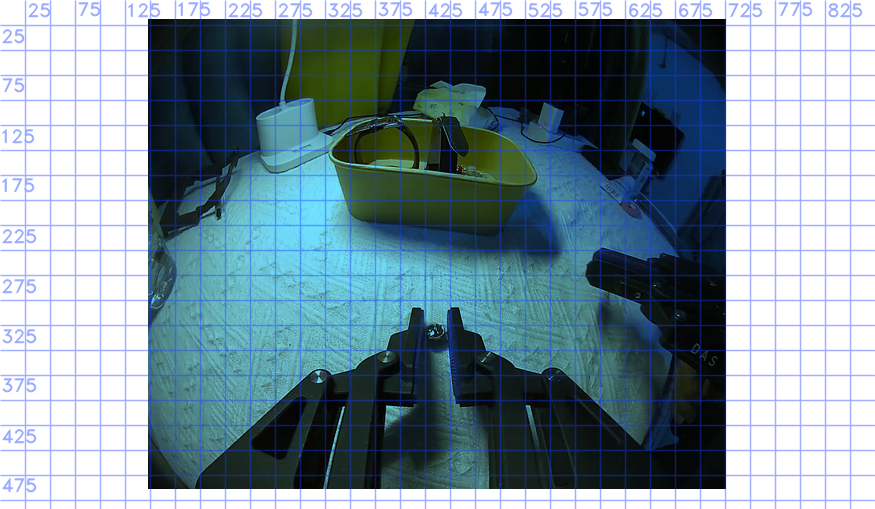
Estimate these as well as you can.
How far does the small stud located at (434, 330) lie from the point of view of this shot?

124mm or so.

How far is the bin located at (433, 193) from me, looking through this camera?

I'd estimate 146mm.

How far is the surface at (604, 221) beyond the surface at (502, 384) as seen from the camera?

The surface at (604, 221) is farther by 166mm.

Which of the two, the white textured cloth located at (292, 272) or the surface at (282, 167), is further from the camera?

The surface at (282, 167) sits farther back.

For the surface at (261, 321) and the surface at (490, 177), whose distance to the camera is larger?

My answer is the surface at (490, 177).

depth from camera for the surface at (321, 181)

I'd estimate 208mm.

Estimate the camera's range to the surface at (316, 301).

Looks like 126mm.

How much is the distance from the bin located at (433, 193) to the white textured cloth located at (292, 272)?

About 115mm.

